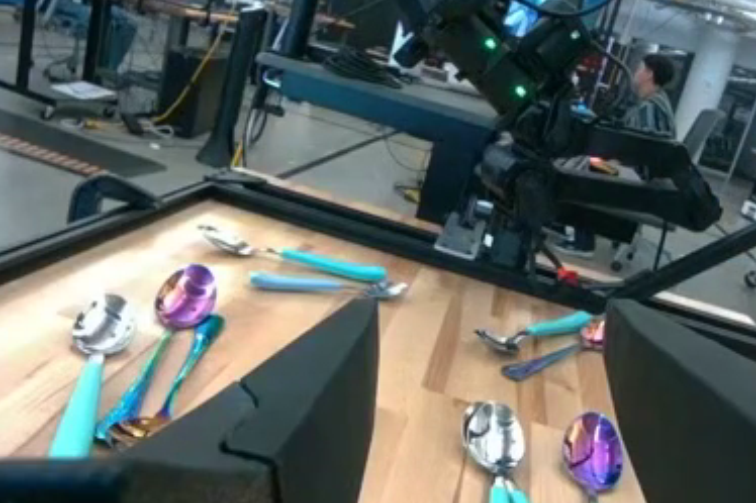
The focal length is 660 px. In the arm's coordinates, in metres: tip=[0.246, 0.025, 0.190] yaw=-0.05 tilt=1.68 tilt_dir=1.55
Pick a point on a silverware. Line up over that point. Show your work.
Silverware: at (166, 318)
Going straight down, the gripper lands: below the image
Error right in the image ≈ -0.166 m
Error up in the image ≈ 0.355 m
Image right, in the arm's axes = (cos(yaw), sin(yaw)) = (cos(-0.05), sin(-0.05)) = (0.999, -0.050)
Image up, in the arm's axes = (-sin(yaw), cos(yaw)) = (0.050, 0.999)
Move = error right · image right + error up · image up = -0.166 · (0.999, -0.050) + 0.355 · (0.050, 0.999) = (-0.148, 0.363) m
Target = tip + move = (0.246, 0.025) + (-0.148, 0.363) = (0.098, 0.388) m
Length of the move = √((-0.148)² + 0.363²) = 0.392 m
Lined up already (within 0.02 m)? 0.392 ≥ 0.02, so no
